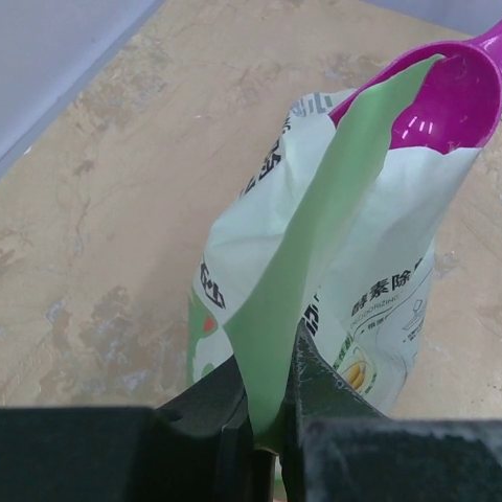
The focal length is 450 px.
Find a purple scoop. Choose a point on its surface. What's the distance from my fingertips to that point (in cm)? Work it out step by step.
Where the fingertips would meet: pixel (283, 331), depth ≈ 14.8 cm
Purple scoop: pixel (449, 120), depth ≈ 22.0 cm
Forward = object depth − fingertip depth = 22.0 − 14.8 = 7.2 cm
Right of the fingertips ≈ 7.8 cm
Down from the fingertips ≈ -9.1 cm
Total distance = √(forward² + right² + down²) = √(7.2² + 7.8² + (-9.1)²) = 14.0 cm
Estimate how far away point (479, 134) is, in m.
0.21
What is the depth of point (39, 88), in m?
0.50
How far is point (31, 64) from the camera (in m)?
0.48
